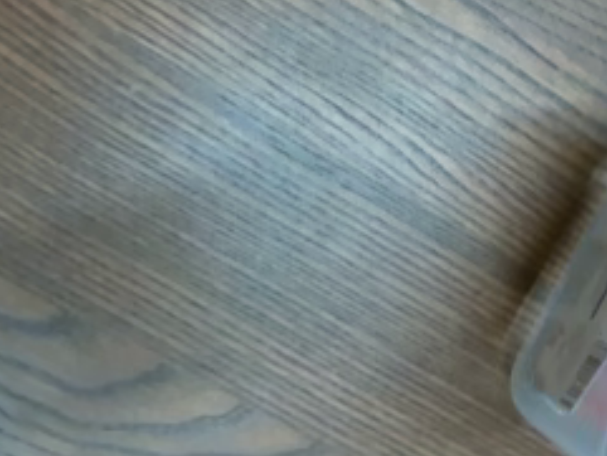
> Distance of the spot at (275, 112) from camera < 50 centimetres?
Yep
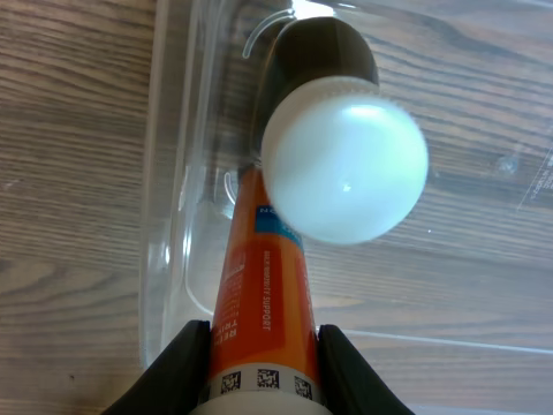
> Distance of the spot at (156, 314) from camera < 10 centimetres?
Nope
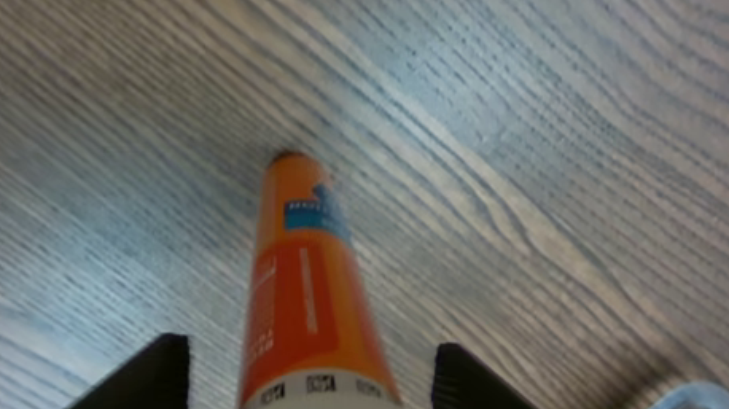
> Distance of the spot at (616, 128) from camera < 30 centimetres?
Yep
